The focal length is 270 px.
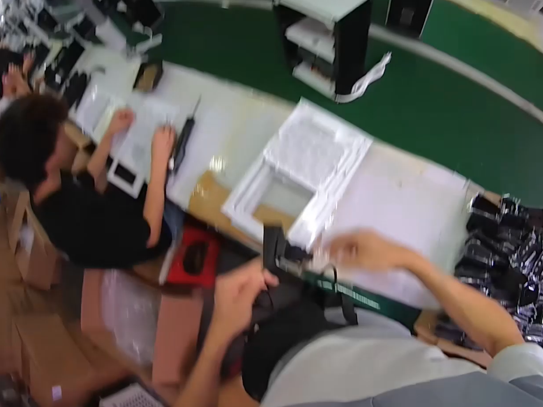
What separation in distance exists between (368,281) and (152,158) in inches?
29.75

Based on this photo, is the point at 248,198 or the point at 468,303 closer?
the point at 468,303

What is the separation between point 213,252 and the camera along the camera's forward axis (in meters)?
1.459

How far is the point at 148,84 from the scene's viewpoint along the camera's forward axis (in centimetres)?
95.4

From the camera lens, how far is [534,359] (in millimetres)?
172

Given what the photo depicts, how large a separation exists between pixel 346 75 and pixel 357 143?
8.59 inches

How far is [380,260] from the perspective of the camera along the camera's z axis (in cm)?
41.1

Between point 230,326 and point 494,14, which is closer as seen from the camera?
point 230,326

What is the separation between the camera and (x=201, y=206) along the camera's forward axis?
780 mm

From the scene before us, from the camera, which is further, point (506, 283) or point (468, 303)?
point (506, 283)

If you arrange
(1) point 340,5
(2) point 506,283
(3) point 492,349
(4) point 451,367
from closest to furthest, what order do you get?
1. (4) point 451,367
2. (3) point 492,349
3. (1) point 340,5
4. (2) point 506,283

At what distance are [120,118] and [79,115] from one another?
0.440m

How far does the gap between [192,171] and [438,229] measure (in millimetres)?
755

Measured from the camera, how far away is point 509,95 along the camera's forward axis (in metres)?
0.627

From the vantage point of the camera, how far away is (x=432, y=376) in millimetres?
202

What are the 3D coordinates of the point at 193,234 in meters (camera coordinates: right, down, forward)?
(-0.390, 0.151, 1.308)

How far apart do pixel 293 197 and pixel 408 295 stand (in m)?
0.415

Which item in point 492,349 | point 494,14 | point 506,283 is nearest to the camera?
point 492,349

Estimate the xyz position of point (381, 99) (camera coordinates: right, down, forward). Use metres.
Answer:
(0.352, -0.343, 0.796)

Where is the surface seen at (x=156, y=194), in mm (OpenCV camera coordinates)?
(-372, -24, 823)

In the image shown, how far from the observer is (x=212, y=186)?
2.546 feet

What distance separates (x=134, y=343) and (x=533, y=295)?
173.4cm

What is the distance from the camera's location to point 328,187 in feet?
2.071
